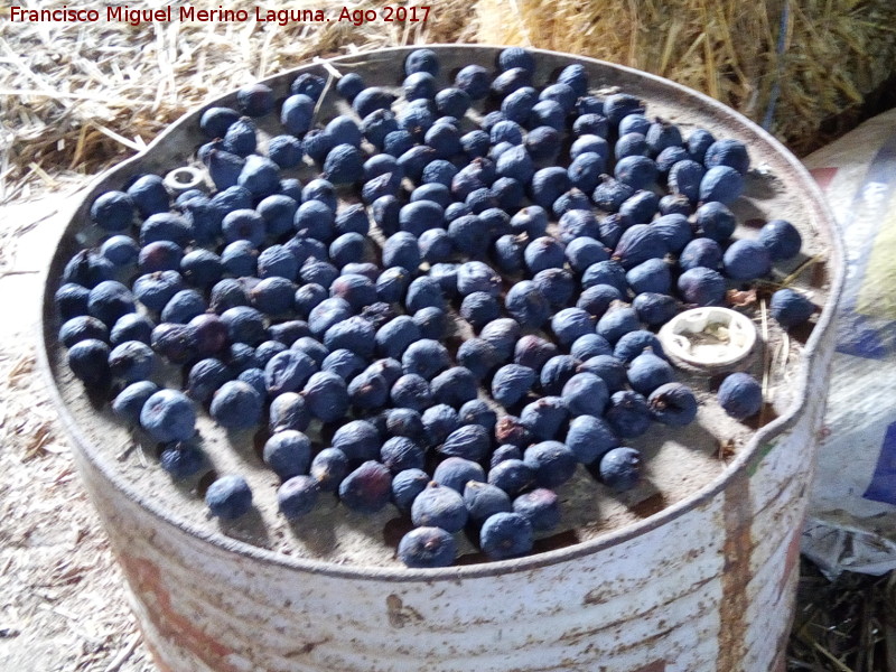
The actual length of the white plastic lid at [708, 337] is close to 74 millimeters.
